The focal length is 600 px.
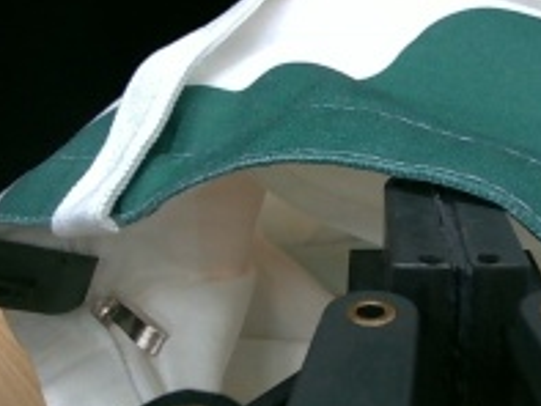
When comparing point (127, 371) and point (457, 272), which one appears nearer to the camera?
point (457, 272)

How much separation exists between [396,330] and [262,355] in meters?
0.20

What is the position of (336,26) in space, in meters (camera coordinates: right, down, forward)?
(0.022, -0.058, 0.194)

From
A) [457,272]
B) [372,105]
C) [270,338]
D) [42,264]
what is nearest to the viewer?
[457,272]

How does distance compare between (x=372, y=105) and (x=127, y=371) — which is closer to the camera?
(x=372, y=105)

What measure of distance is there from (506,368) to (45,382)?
185mm

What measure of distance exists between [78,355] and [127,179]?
93mm

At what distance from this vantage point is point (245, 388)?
0.26m

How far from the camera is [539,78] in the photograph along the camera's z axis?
156 mm

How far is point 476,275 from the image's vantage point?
0.07 meters

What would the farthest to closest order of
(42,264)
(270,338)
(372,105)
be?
(270,338), (42,264), (372,105)

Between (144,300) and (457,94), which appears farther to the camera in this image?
(144,300)

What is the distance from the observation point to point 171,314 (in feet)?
0.75

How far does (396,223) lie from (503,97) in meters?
0.09

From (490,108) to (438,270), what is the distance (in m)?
0.09

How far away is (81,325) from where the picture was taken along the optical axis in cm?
23.0

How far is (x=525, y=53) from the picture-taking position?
6.45 inches

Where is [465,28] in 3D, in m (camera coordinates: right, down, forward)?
(0.060, -0.054, 0.176)

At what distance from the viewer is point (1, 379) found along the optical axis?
1.095ft

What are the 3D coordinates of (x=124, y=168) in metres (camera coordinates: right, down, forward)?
(-0.035, -0.009, 0.159)

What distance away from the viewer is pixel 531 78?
15.6 cm

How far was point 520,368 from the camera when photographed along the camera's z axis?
6.8cm

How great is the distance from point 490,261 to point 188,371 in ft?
0.55
